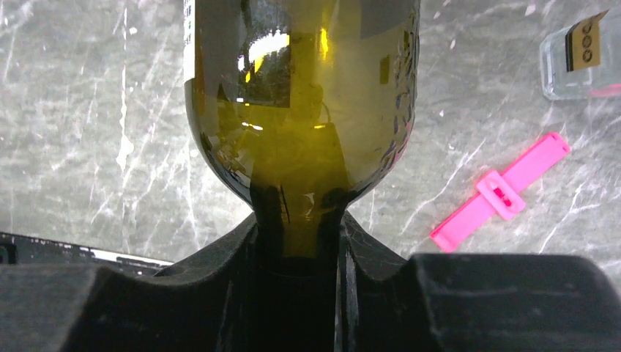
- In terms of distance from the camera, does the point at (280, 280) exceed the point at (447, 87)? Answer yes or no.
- no
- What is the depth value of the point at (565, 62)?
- roughly 26.7 cm
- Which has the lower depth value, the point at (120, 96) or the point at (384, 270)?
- the point at (384, 270)
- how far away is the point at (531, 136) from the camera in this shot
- roughly 31.8 cm
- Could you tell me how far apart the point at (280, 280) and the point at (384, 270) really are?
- roughly 3.8 cm
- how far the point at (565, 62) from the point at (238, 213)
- roughly 34.3 cm
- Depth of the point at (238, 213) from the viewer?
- roughly 36.0 cm
